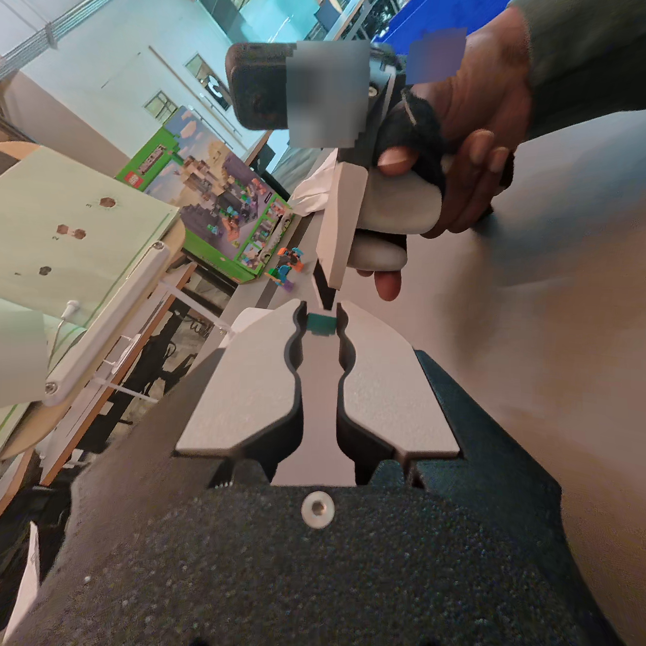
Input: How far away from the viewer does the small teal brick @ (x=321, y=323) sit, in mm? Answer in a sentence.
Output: Seen from the camera, the small teal brick @ (x=321, y=323) lies at a depth of 133mm.
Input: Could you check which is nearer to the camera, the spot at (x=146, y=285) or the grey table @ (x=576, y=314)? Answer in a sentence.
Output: Between the spot at (x=146, y=285) and the grey table @ (x=576, y=314), the lens is nearest to the grey table @ (x=576, y=314).
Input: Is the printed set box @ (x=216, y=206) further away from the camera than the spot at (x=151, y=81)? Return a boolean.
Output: false
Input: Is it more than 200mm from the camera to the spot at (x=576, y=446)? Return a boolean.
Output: false
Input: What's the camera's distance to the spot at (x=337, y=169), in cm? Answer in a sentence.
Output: The spot at (x=337, y=169) has a depth from the camera of 12.5cm.
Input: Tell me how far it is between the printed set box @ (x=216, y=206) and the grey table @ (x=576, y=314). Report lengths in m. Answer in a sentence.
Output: The printed set box @ (x=216, y=206) and the grey table @ (x=576, y=314) sit about 0.534m from each other.
